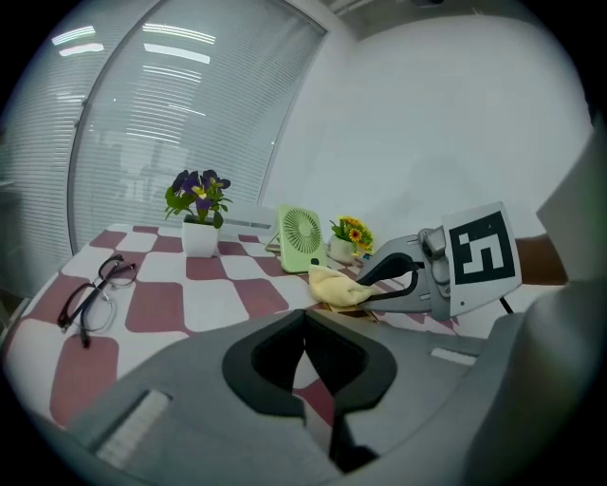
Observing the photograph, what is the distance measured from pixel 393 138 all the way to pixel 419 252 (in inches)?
24.75

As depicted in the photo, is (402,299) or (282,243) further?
(282,243)

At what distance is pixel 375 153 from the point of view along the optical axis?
0.548 metres

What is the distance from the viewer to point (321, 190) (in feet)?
2.544

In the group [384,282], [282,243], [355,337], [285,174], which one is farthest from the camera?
[285,174]

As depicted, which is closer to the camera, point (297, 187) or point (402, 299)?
point (402, 299)

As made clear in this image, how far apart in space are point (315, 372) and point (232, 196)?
800mm

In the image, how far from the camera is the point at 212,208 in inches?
8.51

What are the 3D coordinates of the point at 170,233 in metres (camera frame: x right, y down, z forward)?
(-0.312, -0.018, 0.265)

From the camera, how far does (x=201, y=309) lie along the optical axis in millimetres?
134

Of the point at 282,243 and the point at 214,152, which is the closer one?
the point at 282,243

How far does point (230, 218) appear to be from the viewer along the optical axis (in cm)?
69.6

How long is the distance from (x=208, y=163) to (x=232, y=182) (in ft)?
0.514

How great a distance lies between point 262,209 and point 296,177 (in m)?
0.291

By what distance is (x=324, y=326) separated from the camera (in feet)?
0.246

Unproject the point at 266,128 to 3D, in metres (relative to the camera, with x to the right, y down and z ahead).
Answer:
(-0.203, -0.621, 0.654)

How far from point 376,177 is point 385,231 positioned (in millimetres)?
240

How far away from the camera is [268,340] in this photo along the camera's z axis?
6.0cm

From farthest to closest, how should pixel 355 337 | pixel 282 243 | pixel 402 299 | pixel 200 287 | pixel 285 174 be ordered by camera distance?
1. pixel 285 174
2. pixel 282 243
3. pixel 200 287
4. pixel 402 299
5. pixel 355 337

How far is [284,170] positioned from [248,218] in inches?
13.97

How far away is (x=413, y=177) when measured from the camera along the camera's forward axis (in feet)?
1.414

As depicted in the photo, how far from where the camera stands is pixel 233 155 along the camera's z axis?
2.045ft

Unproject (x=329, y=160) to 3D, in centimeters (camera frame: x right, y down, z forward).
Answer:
(15.2, -46.1, 74.7)
